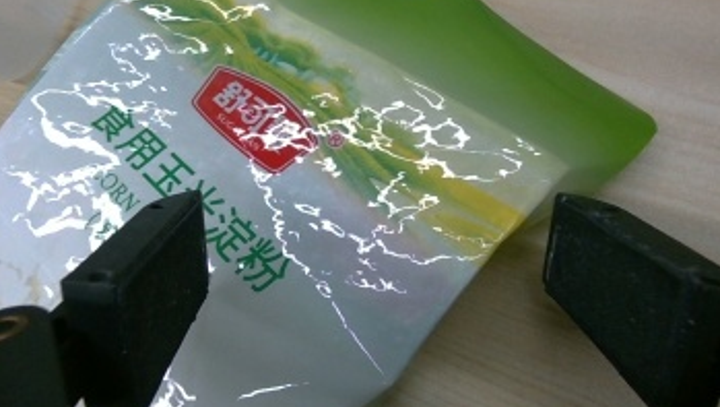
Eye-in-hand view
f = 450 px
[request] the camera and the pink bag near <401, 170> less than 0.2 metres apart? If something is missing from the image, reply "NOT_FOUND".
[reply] NOT_FOUND
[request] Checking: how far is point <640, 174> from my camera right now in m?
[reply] ~0.114 metres
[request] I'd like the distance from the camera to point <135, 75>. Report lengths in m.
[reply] ~0.124 metres
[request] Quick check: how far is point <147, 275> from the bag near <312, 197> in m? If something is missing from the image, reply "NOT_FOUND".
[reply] ~0.050 metres
